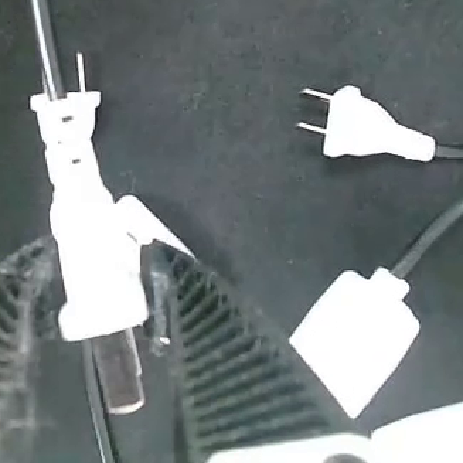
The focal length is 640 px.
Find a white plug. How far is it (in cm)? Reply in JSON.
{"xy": [361, 130], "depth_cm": 22.5}
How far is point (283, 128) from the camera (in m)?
0.233
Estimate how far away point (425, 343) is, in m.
0.247
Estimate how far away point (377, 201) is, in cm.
23.7
